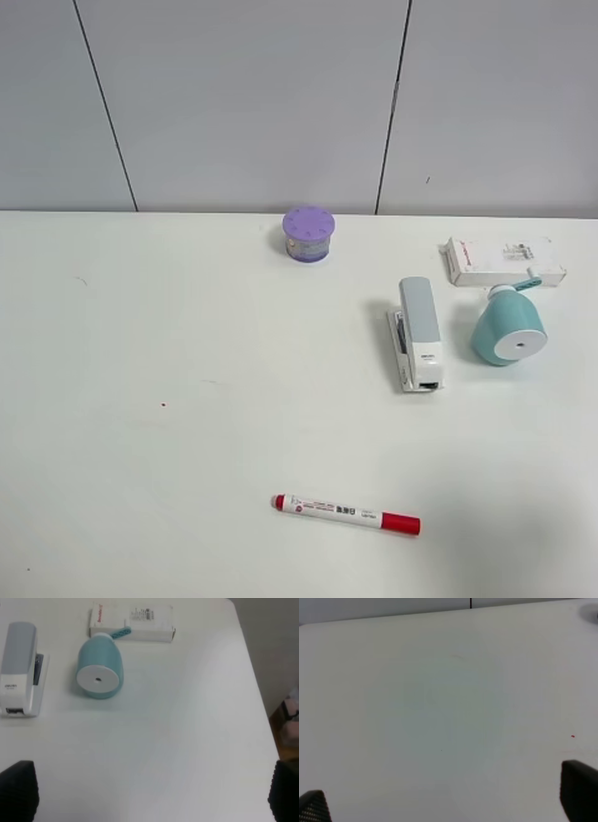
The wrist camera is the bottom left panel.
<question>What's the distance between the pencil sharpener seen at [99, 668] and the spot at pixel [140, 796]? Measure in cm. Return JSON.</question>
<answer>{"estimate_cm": 17.6}</answer>
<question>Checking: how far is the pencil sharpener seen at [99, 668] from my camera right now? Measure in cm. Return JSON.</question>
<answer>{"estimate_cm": 38.0}</answer>
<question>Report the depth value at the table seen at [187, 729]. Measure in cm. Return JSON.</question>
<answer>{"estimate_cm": 43.5}</answer>
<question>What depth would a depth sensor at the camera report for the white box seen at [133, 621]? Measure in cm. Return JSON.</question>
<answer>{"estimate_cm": 52.0}</answer>
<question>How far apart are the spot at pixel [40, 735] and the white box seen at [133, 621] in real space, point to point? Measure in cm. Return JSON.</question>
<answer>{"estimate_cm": 26.0}</answer>
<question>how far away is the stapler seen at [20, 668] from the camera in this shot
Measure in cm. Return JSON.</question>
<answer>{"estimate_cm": 39.1}</answer>
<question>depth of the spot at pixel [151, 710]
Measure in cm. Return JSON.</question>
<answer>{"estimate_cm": 44.9}</answer>
